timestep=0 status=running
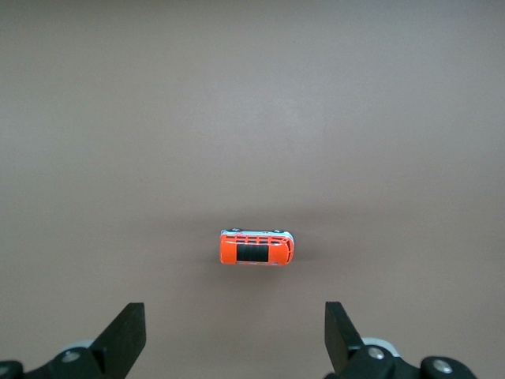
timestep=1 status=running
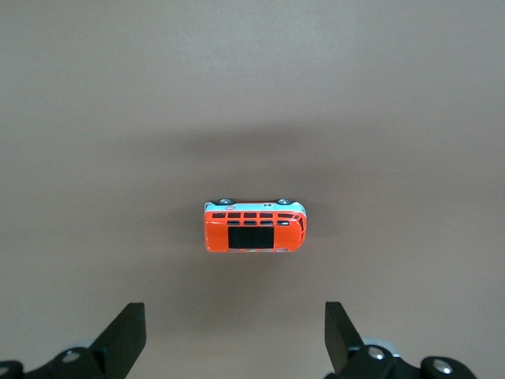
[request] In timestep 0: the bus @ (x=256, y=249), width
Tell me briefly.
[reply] Maybe 2.1 inches.
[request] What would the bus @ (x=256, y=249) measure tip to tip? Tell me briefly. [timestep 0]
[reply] Probably 4.6 inches.
